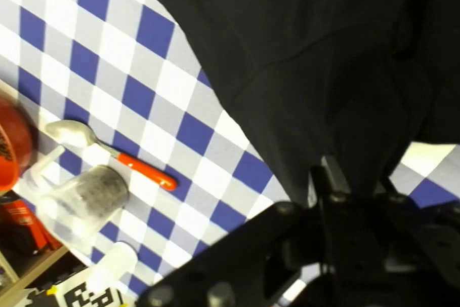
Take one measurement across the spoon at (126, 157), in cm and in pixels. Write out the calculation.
Real size: about 19.2 cm
Edge pixels: (48, 123), (172, 177)
Size in the image = sqrt((172 - 48)^2 + (177 - 123)^2) = 135 px
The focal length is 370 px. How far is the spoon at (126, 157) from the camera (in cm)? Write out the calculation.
Depth = focal length * real size / size in the image = 370 * 19.2 / 135 = 52.6 cm
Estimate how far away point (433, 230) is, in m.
0.105
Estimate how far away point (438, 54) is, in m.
0.262
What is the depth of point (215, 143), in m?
0.445
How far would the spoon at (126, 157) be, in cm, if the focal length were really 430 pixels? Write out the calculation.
Depth = focal length * real size / size in the image = 430 * 19.2 / 135 = 61.2 cm
